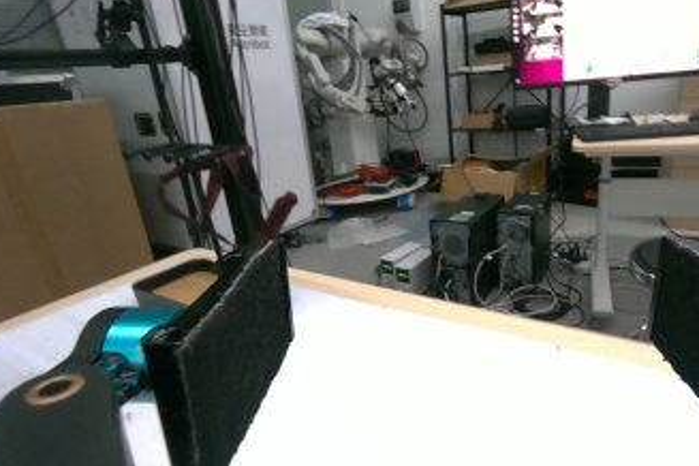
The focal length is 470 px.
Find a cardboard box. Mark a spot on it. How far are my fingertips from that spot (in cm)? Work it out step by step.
Where the fingertips would meet: pixel (457, 280), depth ≈ 11.2 cm
Cardboard box: pixel (499, 176), depth ≈ 261.1 cm
Ahead = object depth - fingertip depth = 261.1 - 11.2 = 249.9 cm
Right of the fingertips ≈ 43.5 cm
Down from the fingertips ≈ -40.0 cm
Total distance = sqrt(ahead^2 + right^2 + down^2) = sqrt(249.9^2 + 43.5^2 + (-40.0)^2) = 256.8 cm
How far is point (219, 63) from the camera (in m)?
1.34
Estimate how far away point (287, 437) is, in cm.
35.4
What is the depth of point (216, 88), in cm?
136.0
